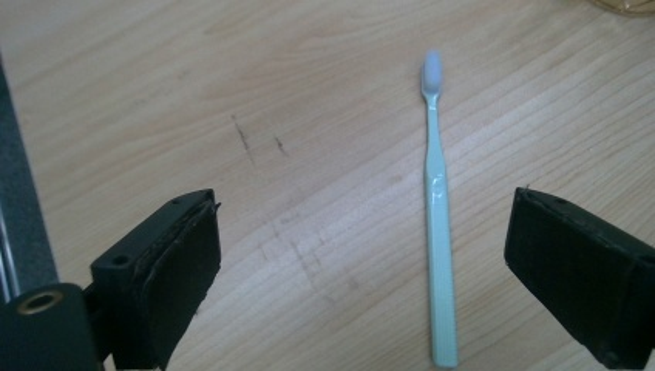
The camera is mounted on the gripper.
Q1. For this image, determine the depth of the toothbrush at x=436, y=203. (in centimeters) Number only. Write None for anything that's not in the picture.
A1. 19.7

Q2. In the actual world, the spot at x=67, y=130 is how far from the spot at x=445, y=50 in centimeters? Number only.
A2. 28.6

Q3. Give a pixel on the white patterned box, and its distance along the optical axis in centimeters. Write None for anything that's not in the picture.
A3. None

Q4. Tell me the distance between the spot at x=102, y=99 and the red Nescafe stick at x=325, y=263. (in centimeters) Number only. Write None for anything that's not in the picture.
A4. None

Q5. Which one is more in the foreground, the spot at x=264, y=96 or the spot at x=340, y=309?
A5. spot at x=340, y=309

